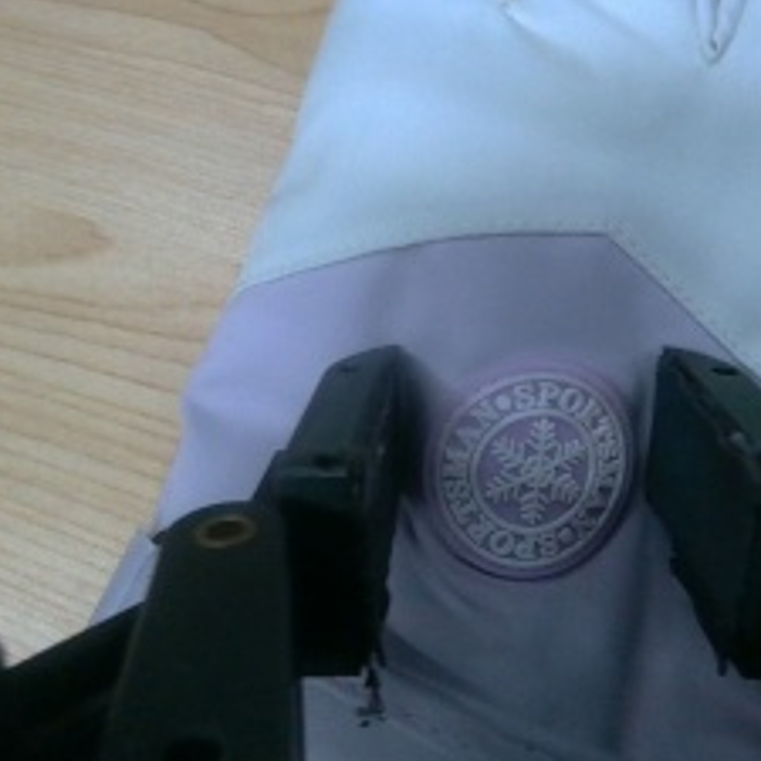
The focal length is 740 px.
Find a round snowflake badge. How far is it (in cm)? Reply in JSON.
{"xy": [536, 471], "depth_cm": 9.6}
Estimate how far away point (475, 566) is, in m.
0.095
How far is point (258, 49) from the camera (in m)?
0.155
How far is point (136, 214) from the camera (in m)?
0.147
